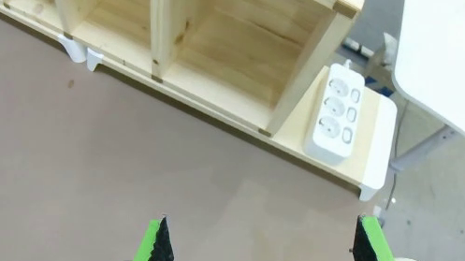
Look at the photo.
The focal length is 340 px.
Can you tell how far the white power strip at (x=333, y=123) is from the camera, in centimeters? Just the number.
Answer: 52.9
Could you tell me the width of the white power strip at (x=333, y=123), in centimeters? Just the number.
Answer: 7.5
